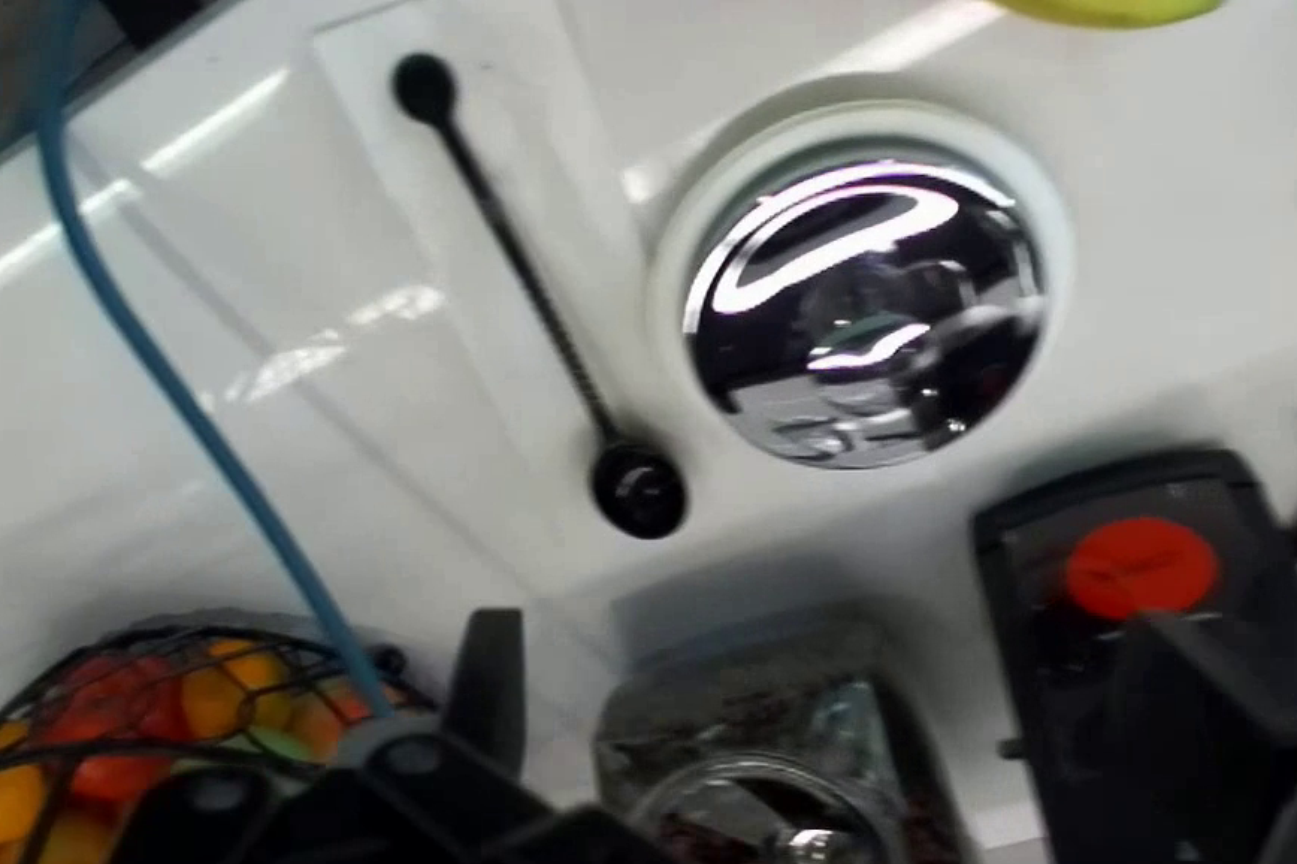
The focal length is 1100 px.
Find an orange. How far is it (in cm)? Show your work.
Location: (245, 677)
Opposite edges: (180, 694), (285, 679)
Size in the image = √((285 - 180)² + (694 - 679)²) = 106 px
Real size ≈ 4.7 cm
Distance from the camera = focal length × real size / size in the image = 1100 × 4.7 / 106 = 48.8 cm
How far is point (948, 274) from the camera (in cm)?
36.9
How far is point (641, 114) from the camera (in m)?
0.36
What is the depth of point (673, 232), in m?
0.38
